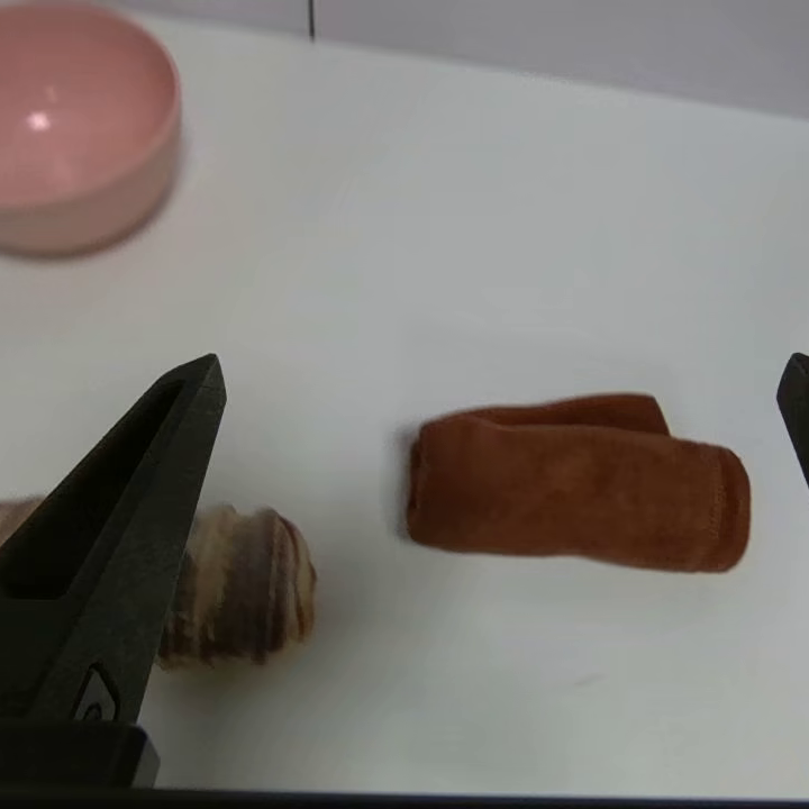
> Give the true size of the towel seen at column 562, row 479 along its longest axis.
6.1 inches.
> Camera-to-towel seen at column 562, row 479 range?
12.6 inches.
> The pink bowl seen at column 23, row 99 is how far from the camera?
16.7 inches.
> Next, the distance between the towel seen at column 562, row 479 and the pink bowl seen at column 23, row 99.
15.0 inches.
